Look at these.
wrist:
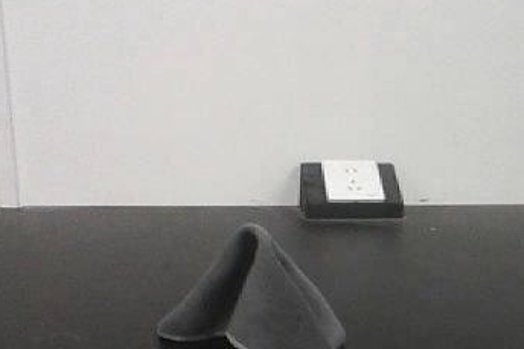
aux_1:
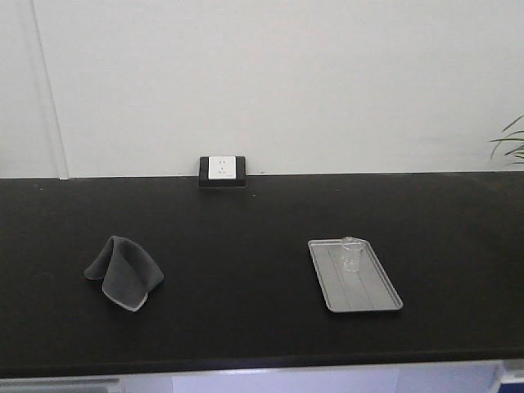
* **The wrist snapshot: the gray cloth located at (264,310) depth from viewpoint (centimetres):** 59.0
